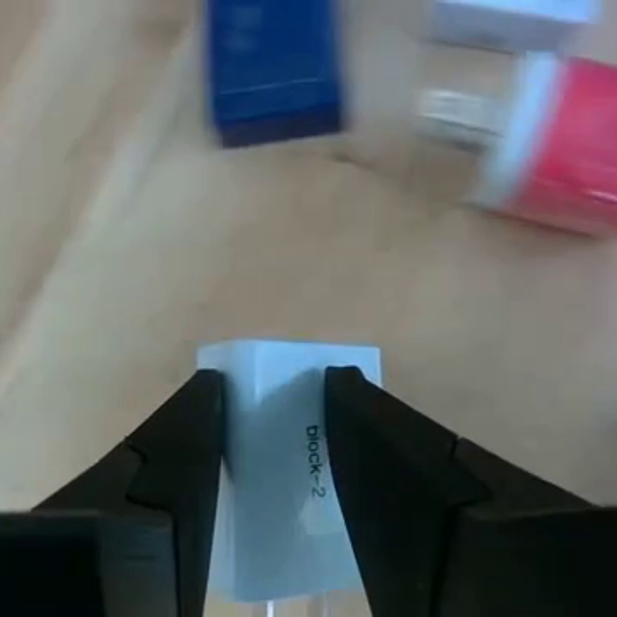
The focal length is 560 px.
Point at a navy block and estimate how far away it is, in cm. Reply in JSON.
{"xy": [275, 65], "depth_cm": 12.9}
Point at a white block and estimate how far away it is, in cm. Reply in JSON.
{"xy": [515, 26], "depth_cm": 13.3}
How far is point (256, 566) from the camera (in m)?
0.099
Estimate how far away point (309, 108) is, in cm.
13.0
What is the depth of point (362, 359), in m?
0.114
